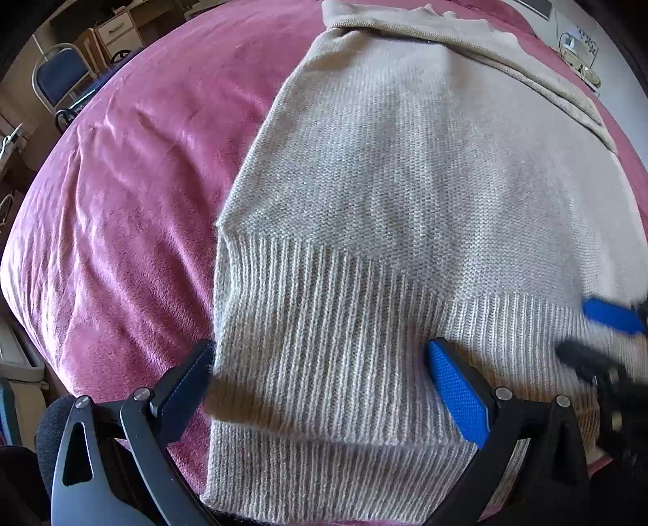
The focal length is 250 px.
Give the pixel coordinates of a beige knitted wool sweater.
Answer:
[405, 182]

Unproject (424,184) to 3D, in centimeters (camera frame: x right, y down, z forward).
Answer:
(5.5, -4.6, 11.9)

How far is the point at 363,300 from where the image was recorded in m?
0.110

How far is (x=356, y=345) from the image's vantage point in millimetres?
104

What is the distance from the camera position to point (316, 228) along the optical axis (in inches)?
4.63

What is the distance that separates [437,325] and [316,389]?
65 millimetres

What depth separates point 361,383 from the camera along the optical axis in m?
0.099

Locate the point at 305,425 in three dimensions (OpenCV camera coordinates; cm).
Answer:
(-0.7, 6.8, 9.4)

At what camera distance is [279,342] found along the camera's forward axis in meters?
0.105

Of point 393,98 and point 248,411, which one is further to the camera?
point 393,98

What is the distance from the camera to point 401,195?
0.119 meters

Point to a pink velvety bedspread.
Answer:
(134, 194)

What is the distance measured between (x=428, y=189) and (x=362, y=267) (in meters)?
0.057

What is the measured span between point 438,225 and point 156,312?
17.7 cm

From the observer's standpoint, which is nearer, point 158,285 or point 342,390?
point 342,390

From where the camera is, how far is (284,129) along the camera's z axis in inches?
5.65

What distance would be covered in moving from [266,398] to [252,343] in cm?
2.6

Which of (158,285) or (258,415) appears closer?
(258,415)

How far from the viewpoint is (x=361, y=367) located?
0.332ft
